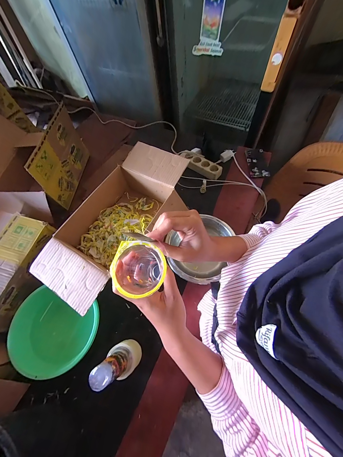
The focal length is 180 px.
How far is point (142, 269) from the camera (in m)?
0.23
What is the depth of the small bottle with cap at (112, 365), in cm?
42.7
